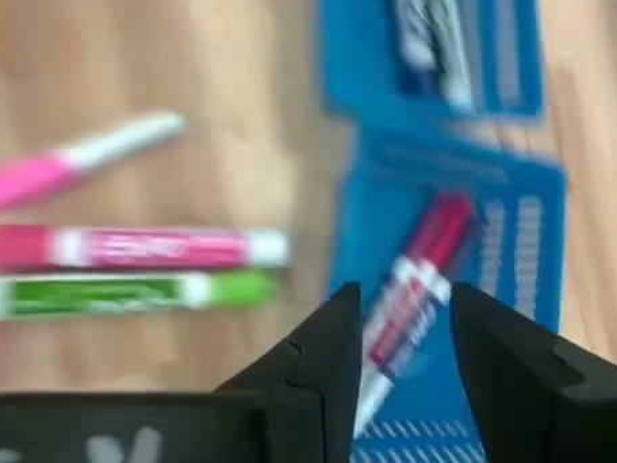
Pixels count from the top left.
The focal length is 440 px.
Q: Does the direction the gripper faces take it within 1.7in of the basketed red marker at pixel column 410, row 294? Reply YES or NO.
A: NO
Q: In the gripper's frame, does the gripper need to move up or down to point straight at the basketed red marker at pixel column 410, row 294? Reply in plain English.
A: In the gripper's own frame, pointing straight at the basketed red marker at pixel column 410, row 294 requires the gripper to move down.
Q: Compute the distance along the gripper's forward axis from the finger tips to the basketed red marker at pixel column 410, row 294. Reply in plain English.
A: Only counting the approach direction, the basketed red marker at pixel column 410, row 294 is forward of the fingertip plane by 4.2in.
